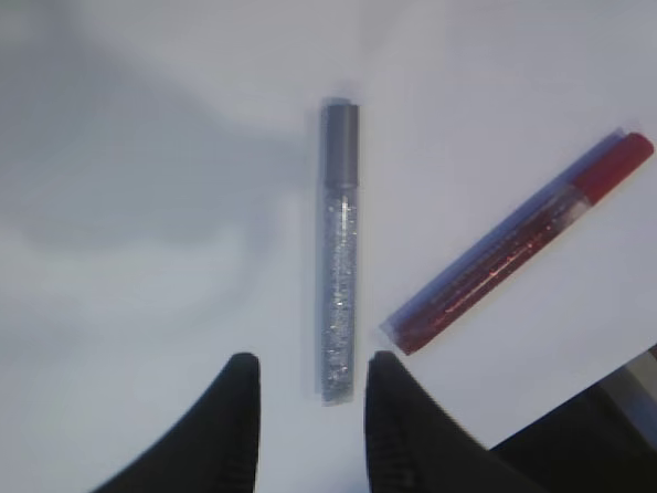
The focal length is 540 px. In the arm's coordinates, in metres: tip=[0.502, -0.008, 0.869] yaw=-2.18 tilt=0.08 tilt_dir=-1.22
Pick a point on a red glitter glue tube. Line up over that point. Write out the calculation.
Red glitter glue tube: pixel (544, 216)
Where the gripper would land: (298, 244)
Error right in the image: about 0.099 m
Error up in the image: about 0.014 m
Image right, in the arm's axes = (cos(yaw), sin(yaw)) = (cos(-2.18), sin(-2.18)) = (-0.572, -0.820)
Image up, in the arm's axes = (-sin(yaw), cos(yaw)) = (0.820, -0.572)
Move = error right * image right + error up * image up = 0.099 * (-0.572, -0.820) + 0.014 * (0.820, -0.572) = (-0.045, -0.089) m
Goal = tip + move = (0.502, -0.008) + (-0.045, -0.089) = (0.457, -0.097) m
Distance to move = sqrt((-0.045)^2 + (-0.089)^2) = 0.100 m
Lined up to begin with (within 0.02 m)? 0.100 >= 0.02, so no
